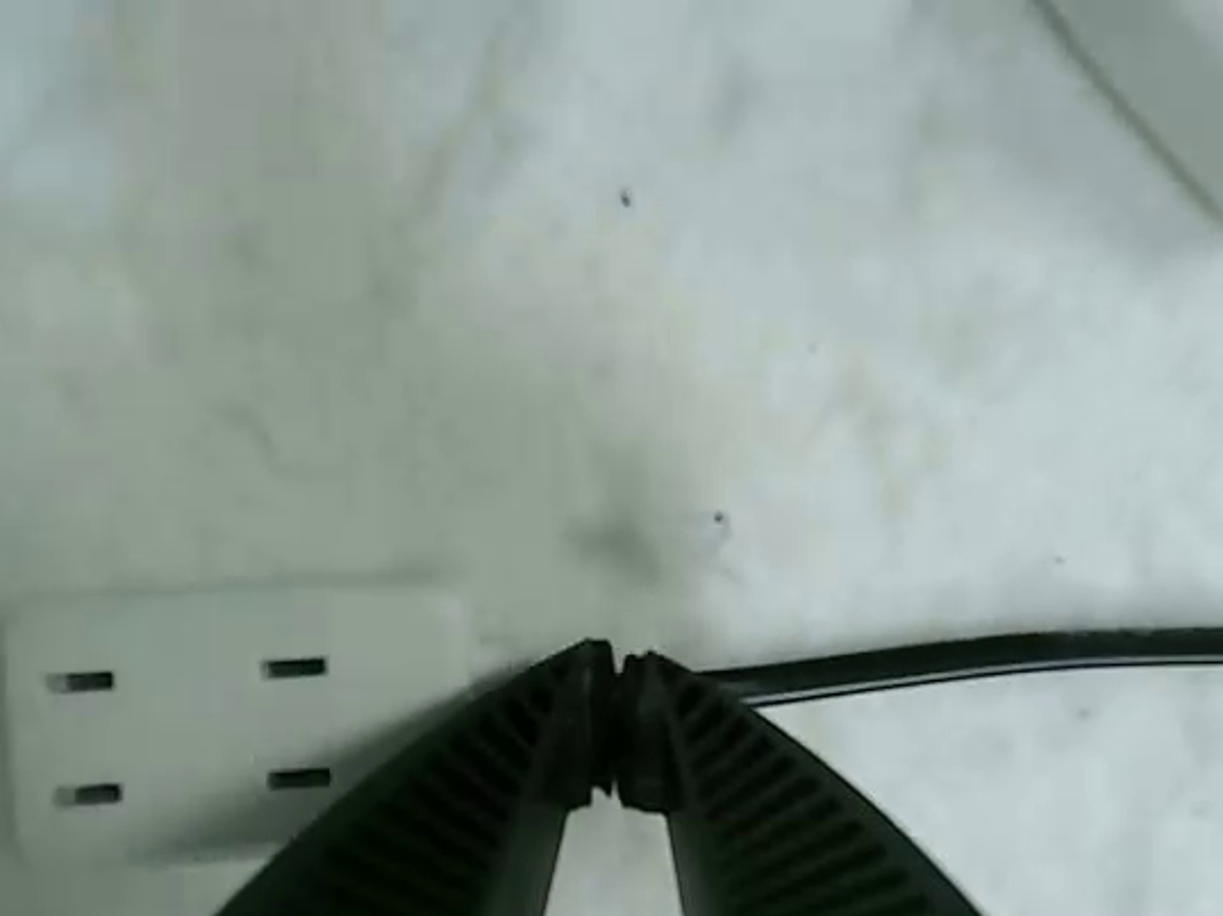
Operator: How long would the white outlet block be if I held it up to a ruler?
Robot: roughly 2.1 in
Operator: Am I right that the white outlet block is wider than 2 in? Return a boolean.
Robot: false
